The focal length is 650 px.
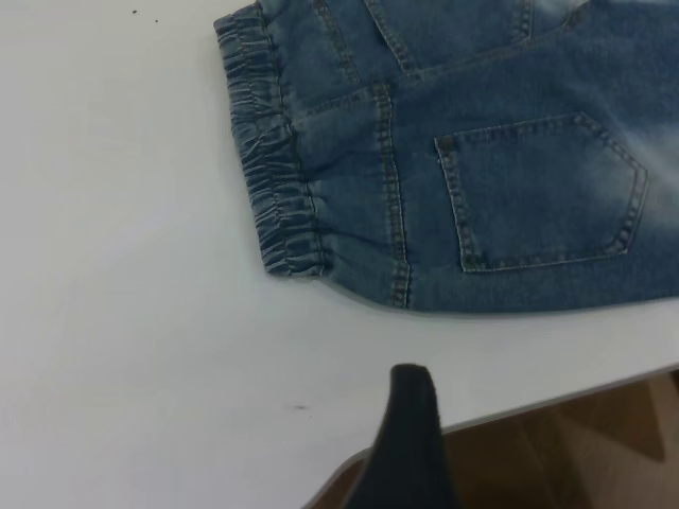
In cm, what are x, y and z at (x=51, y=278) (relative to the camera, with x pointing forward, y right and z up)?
(40.8, -18.4, -1.0)

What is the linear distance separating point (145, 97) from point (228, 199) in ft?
0.365

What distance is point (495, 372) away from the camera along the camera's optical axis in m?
0.366

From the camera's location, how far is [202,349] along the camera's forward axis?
383 millimetres

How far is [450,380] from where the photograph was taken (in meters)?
0.366

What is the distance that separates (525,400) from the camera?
1.180 feet

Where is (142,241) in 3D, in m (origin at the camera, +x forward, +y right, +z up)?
(0.417, -0.130, 0.013)

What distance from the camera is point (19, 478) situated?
0.355 meters

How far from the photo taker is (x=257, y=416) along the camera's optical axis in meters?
0.363

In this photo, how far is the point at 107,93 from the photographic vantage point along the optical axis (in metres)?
0.473

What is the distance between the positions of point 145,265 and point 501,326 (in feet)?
0.725

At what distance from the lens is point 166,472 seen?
0.353m

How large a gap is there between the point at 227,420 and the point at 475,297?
0.158m

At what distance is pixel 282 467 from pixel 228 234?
0.149 metres
